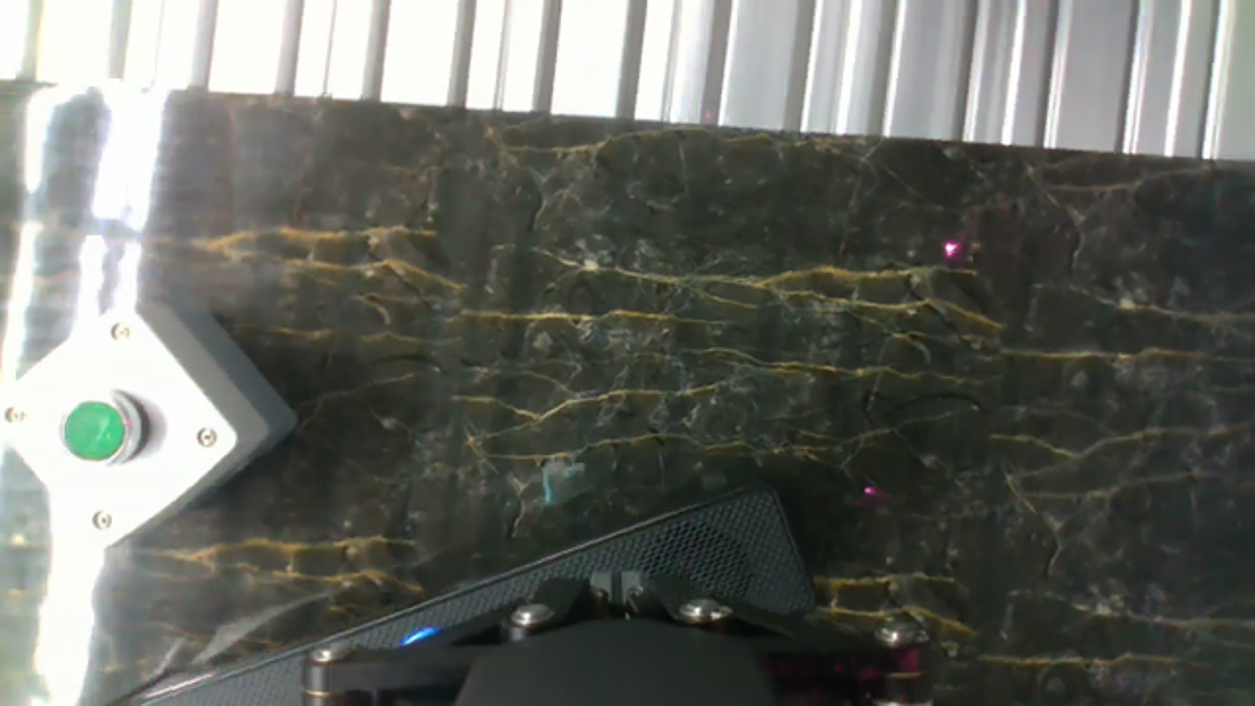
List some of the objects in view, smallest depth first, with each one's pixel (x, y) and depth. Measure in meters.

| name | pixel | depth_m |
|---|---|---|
| white box with green button | [140, 412] | 0.339 |
| black mesh speaker | [740, 546] | 0.360 |

